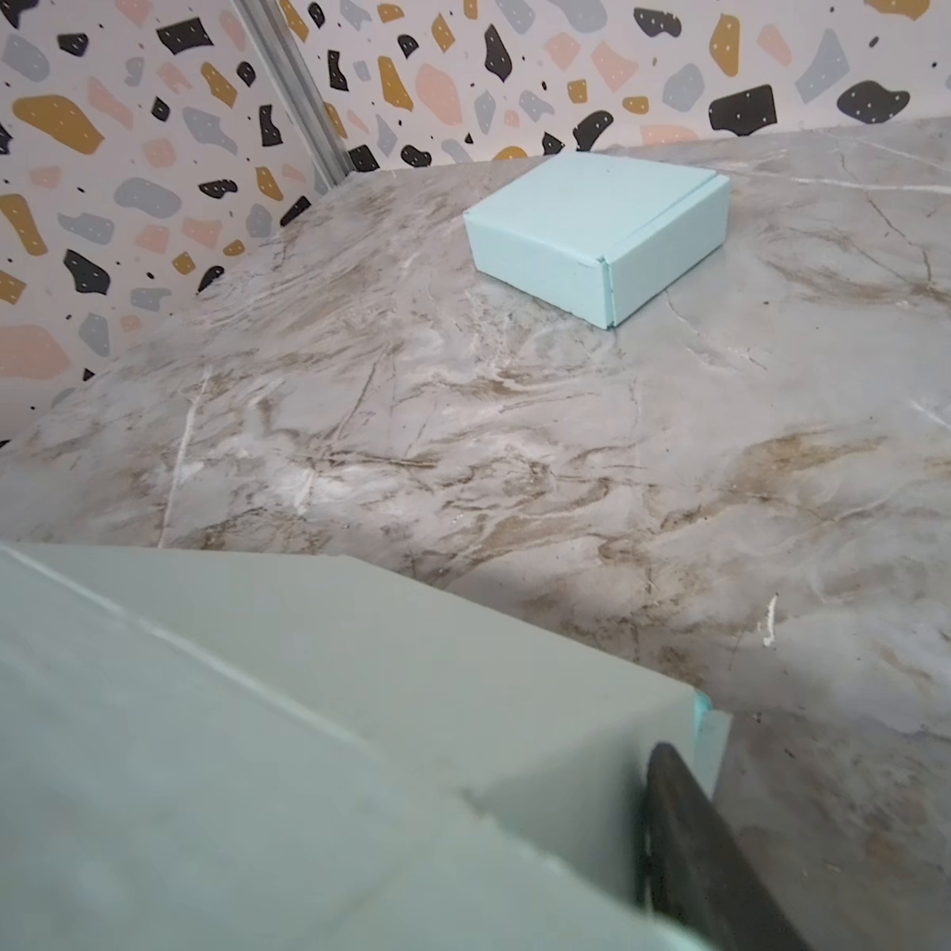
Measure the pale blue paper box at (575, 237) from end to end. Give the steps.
True size ≈ 16.9 cm
Edge pixels: (464, 222), (705, 255)
Size in the image = √((705 - 464)² + (255 - 222)²) = 243 px
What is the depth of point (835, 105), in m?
0.44
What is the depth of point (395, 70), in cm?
60.4
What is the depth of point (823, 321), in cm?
27.8
